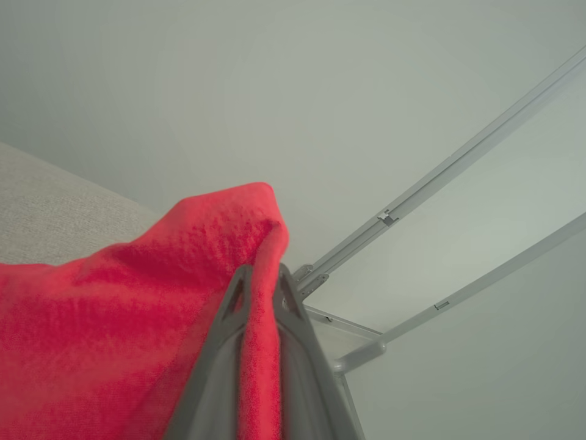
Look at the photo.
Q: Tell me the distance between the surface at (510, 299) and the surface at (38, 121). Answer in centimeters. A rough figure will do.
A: 105 cm
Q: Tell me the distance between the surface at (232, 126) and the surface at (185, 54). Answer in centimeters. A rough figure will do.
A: 15 cm
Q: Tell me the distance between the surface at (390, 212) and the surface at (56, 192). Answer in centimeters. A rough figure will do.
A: 75 cm
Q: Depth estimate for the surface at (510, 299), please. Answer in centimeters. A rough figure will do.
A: 74 cm
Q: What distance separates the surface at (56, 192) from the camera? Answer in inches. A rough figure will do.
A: 11 in
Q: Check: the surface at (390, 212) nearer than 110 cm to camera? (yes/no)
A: Yes
